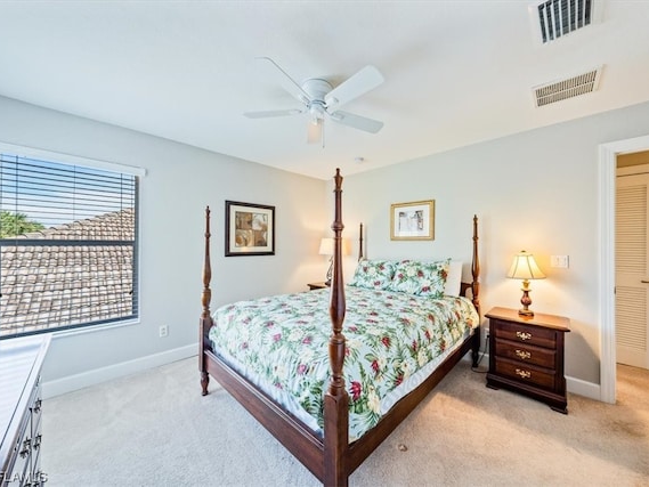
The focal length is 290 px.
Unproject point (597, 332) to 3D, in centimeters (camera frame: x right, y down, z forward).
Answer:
(243, 79, 244)

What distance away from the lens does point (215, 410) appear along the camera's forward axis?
7.76ft

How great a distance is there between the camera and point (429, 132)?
2.93 metres

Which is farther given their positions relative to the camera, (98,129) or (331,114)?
(98,129)

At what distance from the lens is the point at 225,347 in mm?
2331

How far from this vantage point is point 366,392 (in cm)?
149

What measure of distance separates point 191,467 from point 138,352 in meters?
1.74

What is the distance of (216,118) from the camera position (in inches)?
106

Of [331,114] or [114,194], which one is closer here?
[331,114]

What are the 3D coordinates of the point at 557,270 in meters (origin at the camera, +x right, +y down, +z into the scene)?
(2.24, 0.26, 2.65)

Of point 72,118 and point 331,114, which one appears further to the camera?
point 72,118

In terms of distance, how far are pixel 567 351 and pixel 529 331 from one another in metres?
0.59

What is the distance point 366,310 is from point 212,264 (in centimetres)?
216

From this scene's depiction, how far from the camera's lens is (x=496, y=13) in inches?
55.9

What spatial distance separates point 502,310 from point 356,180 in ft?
8.99

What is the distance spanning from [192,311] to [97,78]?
7.92ft

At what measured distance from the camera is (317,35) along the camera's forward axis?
1621 mm

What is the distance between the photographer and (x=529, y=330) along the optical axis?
2.41 metres

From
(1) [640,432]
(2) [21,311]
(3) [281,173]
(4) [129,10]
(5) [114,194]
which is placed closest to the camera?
(4) [129,10]

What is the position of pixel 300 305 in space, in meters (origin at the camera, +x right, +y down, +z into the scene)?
(-0.21, 0.56, 2.63)

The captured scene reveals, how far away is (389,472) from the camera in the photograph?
1.69 meters

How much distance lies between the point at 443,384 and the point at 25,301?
3775 mm

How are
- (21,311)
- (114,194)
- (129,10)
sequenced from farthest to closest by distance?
(114,194)
(21,311)
(129,10)
